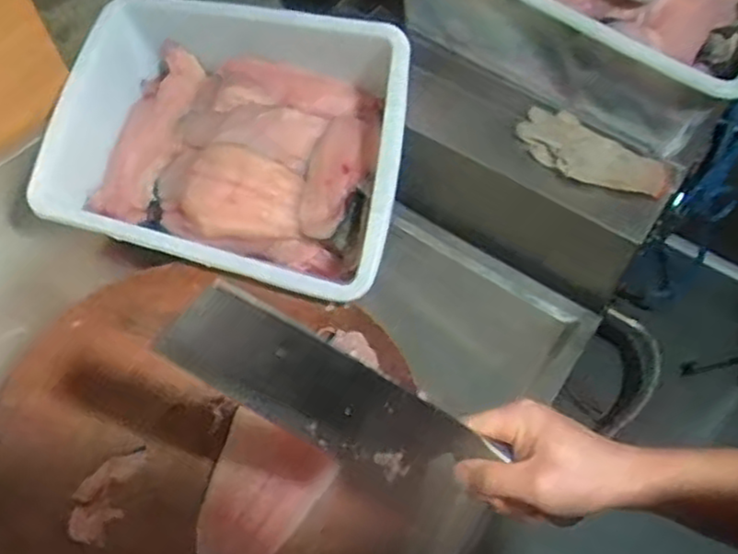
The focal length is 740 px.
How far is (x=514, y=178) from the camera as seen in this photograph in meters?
0.93

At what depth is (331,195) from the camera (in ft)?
2.85

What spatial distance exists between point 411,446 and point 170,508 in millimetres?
284

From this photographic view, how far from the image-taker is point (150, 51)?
3.322 feet

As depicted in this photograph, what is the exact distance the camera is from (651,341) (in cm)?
180.3

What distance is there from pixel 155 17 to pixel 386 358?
54.8 cm

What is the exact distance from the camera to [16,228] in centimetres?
98.4

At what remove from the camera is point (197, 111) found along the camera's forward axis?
0.94 m

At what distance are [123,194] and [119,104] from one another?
0.490ft

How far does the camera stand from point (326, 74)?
3.033 ft

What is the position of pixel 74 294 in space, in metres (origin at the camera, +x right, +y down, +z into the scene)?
(-0.406, 0.025, 1.020)

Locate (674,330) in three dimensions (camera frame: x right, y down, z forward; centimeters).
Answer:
(75.8, 13.3, 183.3)

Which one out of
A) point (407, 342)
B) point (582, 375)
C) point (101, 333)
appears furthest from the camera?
point (582, 375)

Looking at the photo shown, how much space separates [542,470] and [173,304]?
48.0 cm

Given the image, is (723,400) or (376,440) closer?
(376,440)

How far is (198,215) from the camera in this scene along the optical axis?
2.861 feet

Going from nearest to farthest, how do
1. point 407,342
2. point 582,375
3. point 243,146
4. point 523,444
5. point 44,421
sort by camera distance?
point 523,444 → point 44,421 → point 243,146 → point 407,342 → point 582,375

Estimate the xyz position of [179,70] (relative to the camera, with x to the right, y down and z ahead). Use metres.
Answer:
(-0.264, -0.289, 1.034)

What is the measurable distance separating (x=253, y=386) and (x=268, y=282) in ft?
1.11

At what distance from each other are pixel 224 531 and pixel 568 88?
0.70 meters

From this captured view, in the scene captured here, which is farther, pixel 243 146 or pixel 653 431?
pixel 653 431

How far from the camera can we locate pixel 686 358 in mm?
1863

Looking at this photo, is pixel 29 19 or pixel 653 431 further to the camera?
pixel 653 431
